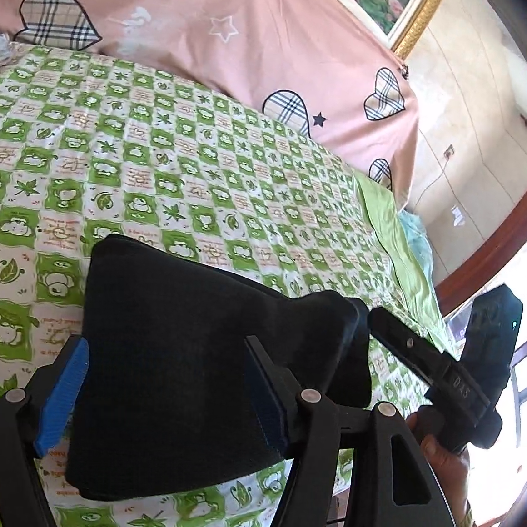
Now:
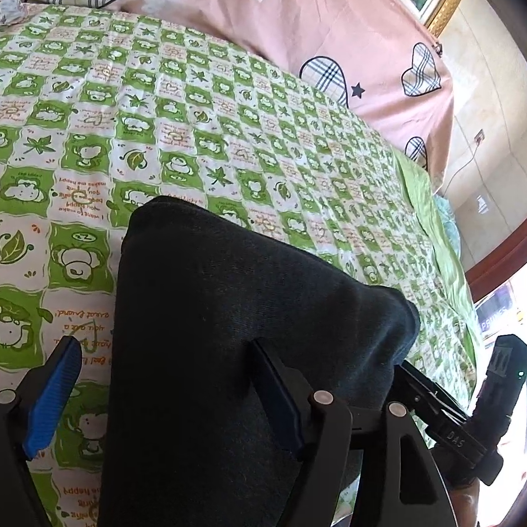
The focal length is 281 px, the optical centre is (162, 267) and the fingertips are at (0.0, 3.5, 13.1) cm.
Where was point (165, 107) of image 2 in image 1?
[131, 152]
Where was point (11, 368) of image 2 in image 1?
[8, 359]
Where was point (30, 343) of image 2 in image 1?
[22, 341]
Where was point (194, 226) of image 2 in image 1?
[143, 259]
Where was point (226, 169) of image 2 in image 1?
[180, 206]
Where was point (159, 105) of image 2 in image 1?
[126, 150]
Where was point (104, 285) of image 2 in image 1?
[76, 301]
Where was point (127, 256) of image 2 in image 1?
[91, 282]
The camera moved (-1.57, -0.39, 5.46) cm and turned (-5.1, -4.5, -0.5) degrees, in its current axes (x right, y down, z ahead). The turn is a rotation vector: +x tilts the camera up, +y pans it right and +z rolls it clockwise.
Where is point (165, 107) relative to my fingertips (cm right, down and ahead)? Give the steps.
Match in image 1: (131, 152)
Lens distortion: too large to triangulate
Depth: about 26.8 cm
Right of the camera: about 0.3 cm
Down from the camera: about -17.2 cm
From the fingertips = (right, down, depth) - fingertips = (0.3, -17.2, 26.8) - (0.0, 3.5, 13.1) = (0.3, -20.7, 13.7) cm
If I closed now, would that point be between the fingertips? no
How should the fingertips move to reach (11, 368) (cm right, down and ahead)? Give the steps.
Match in image 1: (8, 359)
Lens distortion: large, but it has little effect on this depth
Corrected for the turn = (8, 359) rotated by (5.1, 4.5, 0.5) degrees = (38, 328)
Disparity in y = 328 - 368 = -40 px
Pixels from centre = 328 - 267 = 61 px
Depth = (focal length * move down - pixels from centre * move ahead) / disparity = (281 * (-0.39) - 61 * 5.46) / (-40) = (-109.59 - 333.06) / (-40) = -442.65 / (-40) = 11.1 cm
Right of the camera: about -7.1 cm
Down from the camera: about 4.7 cm
From the fingertips = (right, down, depth) - fingertips = (-7.1, 4.7, 11.1) - (0.0, 3.5, 13.1) = (-7.1, 1.2, -2.0) cm
If I closed now, would that point be between the fingertips? no
